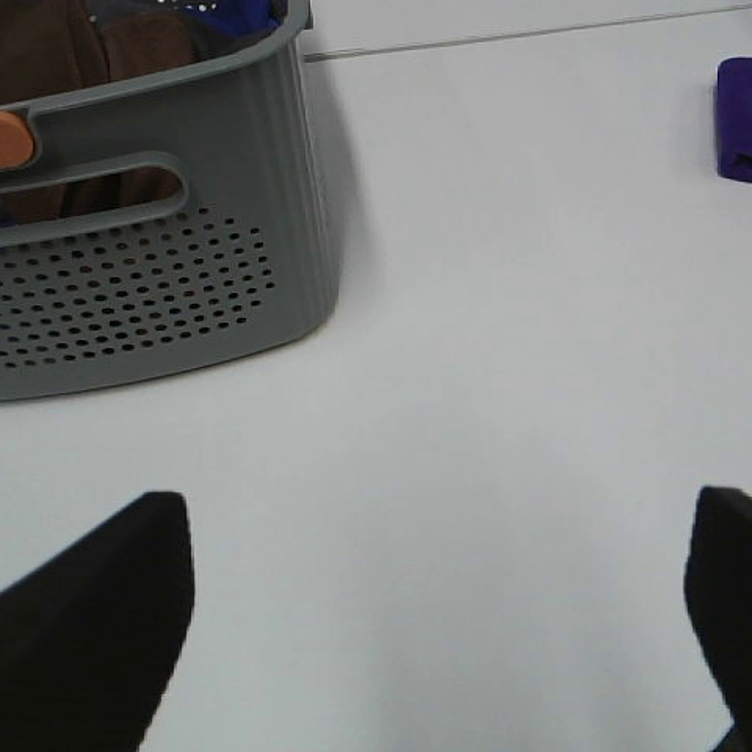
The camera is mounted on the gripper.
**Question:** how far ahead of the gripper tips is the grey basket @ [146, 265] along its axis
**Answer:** About 26.3cm along the axis.

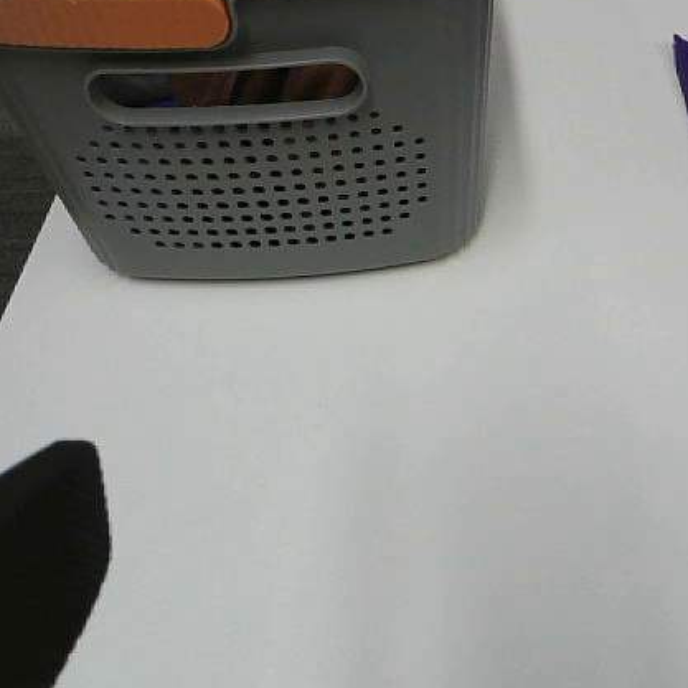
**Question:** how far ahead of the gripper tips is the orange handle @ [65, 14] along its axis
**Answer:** About 22.6cm along the axis.

